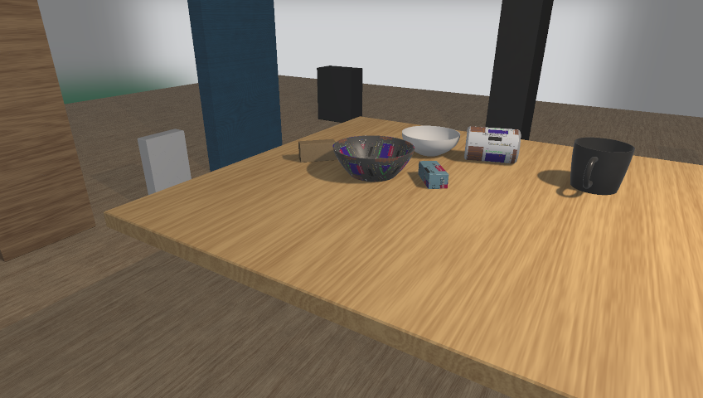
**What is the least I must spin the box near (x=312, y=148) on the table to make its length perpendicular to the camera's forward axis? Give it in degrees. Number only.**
15

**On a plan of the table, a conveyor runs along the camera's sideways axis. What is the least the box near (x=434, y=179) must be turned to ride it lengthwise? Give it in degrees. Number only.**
84

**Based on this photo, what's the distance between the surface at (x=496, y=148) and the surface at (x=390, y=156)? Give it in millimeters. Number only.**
223

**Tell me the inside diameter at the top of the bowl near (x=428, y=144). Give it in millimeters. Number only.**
130

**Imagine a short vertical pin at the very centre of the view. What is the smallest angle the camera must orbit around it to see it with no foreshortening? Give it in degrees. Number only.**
24

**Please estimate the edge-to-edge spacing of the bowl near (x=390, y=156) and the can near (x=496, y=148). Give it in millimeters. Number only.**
133

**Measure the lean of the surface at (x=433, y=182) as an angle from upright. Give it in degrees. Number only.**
0

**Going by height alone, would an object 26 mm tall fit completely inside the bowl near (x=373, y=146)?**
yes

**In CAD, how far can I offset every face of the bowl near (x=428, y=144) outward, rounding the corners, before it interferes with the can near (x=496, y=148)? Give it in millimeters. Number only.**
14

